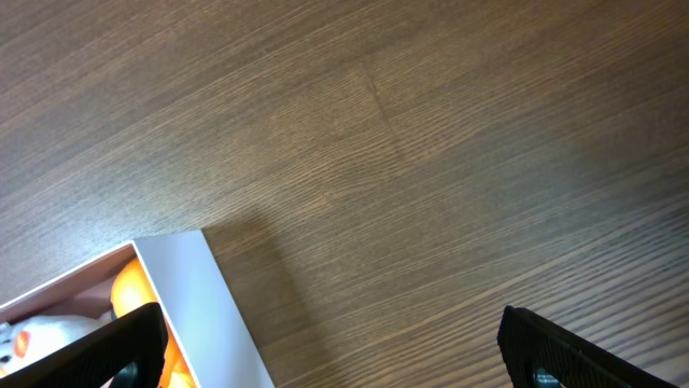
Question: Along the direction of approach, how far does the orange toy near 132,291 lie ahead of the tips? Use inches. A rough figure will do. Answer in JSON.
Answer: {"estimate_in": 5}

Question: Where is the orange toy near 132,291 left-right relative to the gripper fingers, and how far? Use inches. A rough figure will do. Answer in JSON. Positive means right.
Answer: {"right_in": -6}

